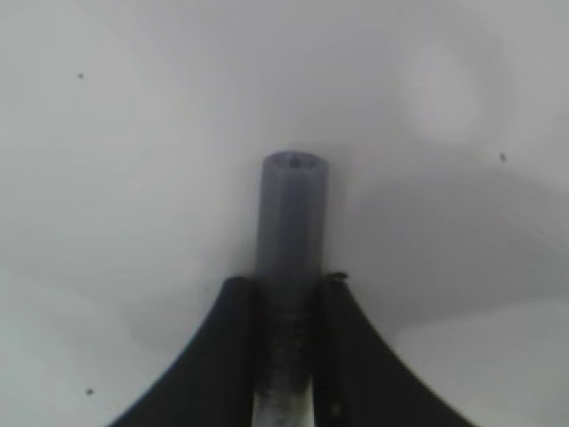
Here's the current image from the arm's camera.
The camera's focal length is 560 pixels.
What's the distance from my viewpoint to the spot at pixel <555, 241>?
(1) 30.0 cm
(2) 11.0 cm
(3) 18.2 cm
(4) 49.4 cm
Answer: 2
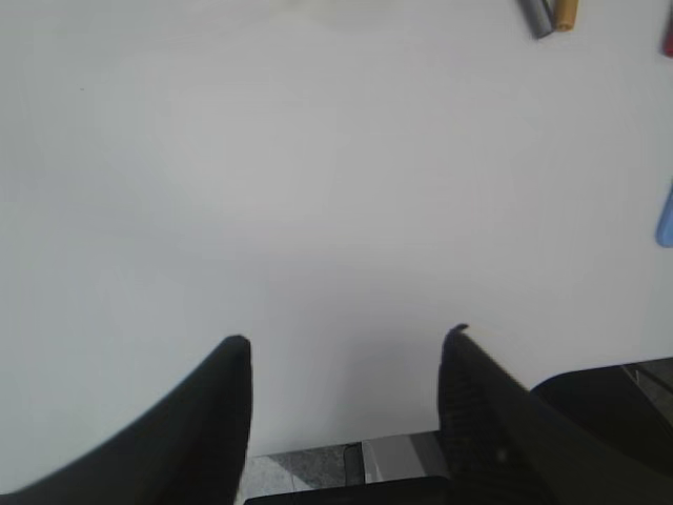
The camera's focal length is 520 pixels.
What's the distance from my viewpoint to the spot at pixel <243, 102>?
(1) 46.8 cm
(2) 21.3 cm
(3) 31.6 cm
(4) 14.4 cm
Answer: 3
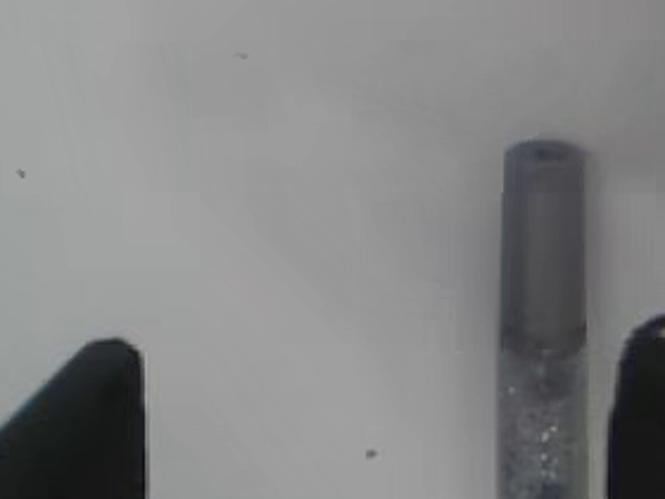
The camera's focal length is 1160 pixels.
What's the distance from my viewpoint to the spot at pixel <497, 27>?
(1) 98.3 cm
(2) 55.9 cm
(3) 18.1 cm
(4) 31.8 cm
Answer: 3
